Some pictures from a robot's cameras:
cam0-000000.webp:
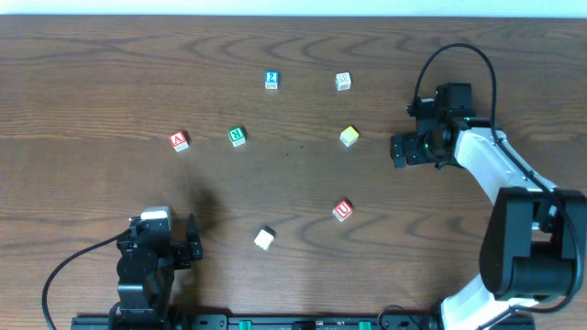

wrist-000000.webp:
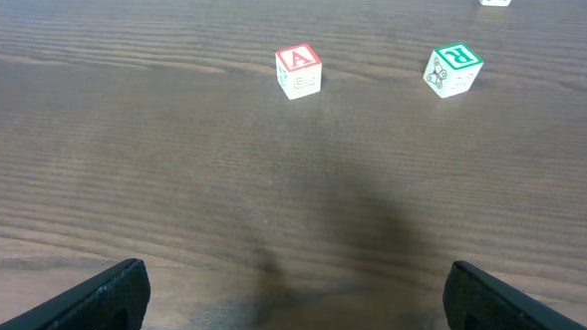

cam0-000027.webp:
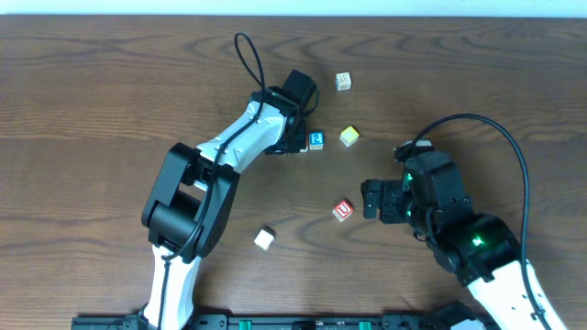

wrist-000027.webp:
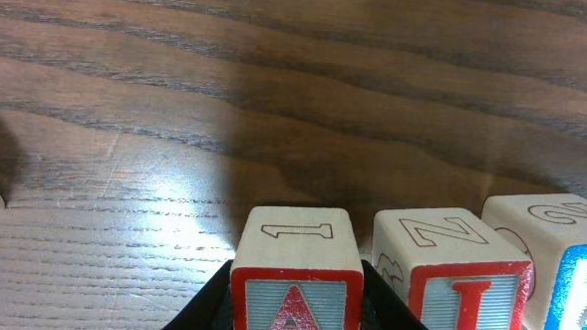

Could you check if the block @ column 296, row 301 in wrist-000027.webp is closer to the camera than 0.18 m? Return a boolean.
True
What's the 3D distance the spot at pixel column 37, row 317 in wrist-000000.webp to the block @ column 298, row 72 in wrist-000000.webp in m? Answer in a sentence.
Measured point to point, the spot at pixel column 37, row 317 in wrist-000000.webp and the block @ column 298, row 72 in wrist-000000.webp are 0.226 m apart.
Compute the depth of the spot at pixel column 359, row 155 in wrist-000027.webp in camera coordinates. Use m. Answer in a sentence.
The spot at pixel column 359, row 155 in wrist-000027.webp sits 0.097 m from the camera.
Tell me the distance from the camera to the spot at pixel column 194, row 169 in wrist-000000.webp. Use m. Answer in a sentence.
The camera is separated from the spot at pixel column 194, row 169 in wrist-000000.webp by 0.237 m.
